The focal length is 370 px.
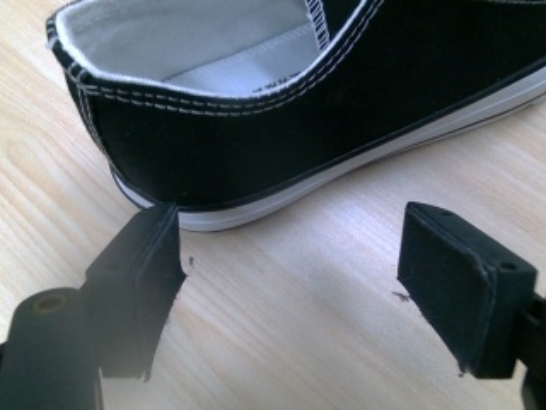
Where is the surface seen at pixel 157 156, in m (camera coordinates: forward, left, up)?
(0.099, 0.031, 0.013)

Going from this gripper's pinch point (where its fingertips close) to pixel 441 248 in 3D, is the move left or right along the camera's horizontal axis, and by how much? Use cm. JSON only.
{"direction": "right", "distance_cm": 3.4}

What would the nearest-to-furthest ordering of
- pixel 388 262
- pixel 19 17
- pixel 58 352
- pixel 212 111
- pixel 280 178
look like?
pixel 58 352 → pixel 212 111 → pixel 280 178 → pixel 388 262 → pixel 19 17

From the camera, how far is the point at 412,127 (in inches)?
5.09

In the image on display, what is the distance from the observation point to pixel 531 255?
15.0cm

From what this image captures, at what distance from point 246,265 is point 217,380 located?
43 millimetres

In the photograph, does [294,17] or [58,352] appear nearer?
[58,352]

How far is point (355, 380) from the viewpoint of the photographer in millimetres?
136

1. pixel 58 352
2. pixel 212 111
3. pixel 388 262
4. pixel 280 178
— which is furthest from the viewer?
pixel 388 262

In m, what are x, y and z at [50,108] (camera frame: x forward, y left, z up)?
(0.165, 0.103, 0.044)

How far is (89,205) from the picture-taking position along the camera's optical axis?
153mm

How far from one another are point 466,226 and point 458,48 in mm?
59

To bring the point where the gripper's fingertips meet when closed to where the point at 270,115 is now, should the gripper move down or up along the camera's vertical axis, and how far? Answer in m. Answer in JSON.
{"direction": "up", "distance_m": 0.033}

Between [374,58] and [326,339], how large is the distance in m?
0.098

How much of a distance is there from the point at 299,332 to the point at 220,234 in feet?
0.159

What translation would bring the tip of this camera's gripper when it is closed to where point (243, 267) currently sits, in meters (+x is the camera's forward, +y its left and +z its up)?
(0.034, 0.016, -0.016)

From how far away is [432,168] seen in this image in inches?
6.27

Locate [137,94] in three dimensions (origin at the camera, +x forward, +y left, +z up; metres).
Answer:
(0.083, 0.031, 0.025)

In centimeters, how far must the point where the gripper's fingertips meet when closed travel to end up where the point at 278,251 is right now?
3.8

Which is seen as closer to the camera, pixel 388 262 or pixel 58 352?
pixel 58 352

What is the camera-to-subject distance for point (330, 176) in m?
0.134

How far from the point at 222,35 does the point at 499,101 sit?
4.20 inches

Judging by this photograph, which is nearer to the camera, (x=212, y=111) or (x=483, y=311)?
(x=483, y=311)

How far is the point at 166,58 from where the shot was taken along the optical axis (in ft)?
0.431

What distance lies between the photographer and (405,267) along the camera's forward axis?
4.16 inches

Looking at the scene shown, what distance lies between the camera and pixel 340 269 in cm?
14.7

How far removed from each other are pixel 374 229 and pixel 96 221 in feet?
0.377
